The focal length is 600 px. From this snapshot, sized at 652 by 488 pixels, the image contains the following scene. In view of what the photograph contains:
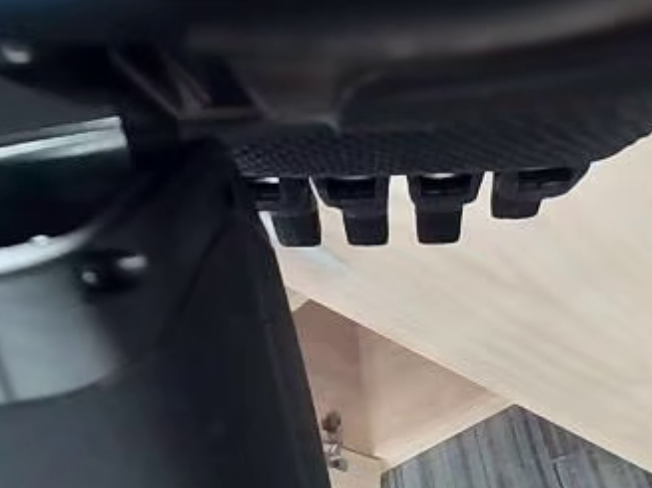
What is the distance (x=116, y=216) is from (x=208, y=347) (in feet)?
0.043

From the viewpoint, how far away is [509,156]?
2.93 inches

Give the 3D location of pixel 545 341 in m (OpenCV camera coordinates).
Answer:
(0.192, 0.085, 0.508)

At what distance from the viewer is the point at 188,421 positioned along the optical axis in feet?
0.169

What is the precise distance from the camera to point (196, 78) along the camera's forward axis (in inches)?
2.15

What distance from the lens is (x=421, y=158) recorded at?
0.076m

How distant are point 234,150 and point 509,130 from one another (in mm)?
29

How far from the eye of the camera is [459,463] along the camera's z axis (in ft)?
3.138

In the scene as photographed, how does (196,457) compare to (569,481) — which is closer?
(196,457)

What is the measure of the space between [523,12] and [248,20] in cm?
2.1

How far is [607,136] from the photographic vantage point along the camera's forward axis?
0.069 metres

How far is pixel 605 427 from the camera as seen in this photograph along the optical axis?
58.5 centimetres

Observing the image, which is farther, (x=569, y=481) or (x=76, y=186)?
(x=569, y=481)

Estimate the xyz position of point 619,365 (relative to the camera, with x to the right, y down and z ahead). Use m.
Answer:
(0.284, 0.117, 0.555)

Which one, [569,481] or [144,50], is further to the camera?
[569,481]

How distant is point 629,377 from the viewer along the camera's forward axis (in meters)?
0.567

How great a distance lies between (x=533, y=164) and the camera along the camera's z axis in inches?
3.21

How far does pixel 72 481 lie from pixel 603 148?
68 mm

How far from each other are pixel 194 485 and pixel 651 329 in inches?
23.51

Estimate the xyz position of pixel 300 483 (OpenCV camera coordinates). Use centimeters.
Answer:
(-0.3, 2.5, 6.1)

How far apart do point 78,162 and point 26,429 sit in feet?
0.074
